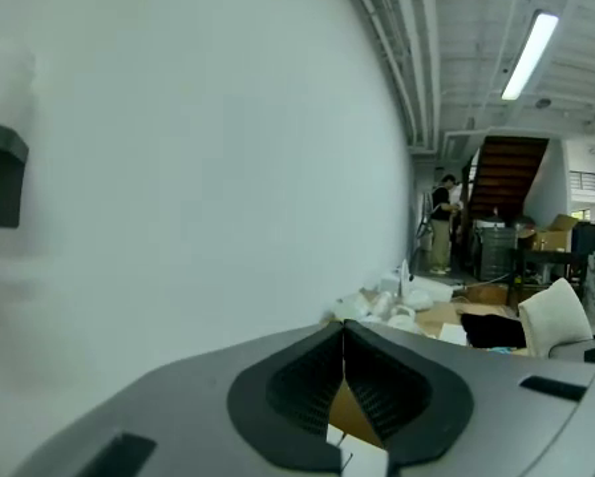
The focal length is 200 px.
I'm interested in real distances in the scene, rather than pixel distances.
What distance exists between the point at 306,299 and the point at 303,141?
552 millimetres

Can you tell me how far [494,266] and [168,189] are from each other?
363.3 centimetres

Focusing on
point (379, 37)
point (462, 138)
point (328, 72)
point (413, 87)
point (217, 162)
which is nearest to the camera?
point (217, 162)

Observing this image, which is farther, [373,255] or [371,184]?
[373,255]

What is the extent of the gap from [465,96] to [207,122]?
10.034ft

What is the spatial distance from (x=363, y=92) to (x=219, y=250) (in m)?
1.21

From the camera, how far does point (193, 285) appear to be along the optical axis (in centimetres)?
38.9

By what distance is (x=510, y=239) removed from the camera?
1988mm

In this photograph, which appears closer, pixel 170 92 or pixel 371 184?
pixel 170 92

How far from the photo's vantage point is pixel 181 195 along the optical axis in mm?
345

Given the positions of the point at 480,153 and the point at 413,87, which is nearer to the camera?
the point at 413,87

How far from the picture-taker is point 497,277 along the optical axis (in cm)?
209.2

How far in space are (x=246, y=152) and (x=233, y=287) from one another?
0.32m

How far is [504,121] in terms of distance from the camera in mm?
1696

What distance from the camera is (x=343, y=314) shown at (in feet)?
2.50

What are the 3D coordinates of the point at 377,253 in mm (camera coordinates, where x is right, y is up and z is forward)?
(614, -120, 1465)

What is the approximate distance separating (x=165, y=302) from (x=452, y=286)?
3279mm

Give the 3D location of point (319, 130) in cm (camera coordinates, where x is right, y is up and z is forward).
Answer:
(7.2, 39.9, 68.2)

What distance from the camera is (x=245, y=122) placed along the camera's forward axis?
0.43 meters

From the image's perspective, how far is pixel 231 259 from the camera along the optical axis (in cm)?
46.0

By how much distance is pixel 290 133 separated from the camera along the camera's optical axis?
1.835 feet

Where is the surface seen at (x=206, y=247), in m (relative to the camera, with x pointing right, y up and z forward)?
(-0.185, -0.020, 0.404)

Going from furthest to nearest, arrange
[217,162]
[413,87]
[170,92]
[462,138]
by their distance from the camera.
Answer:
[462,138]
[413,87]
[217,162]
[170,92]
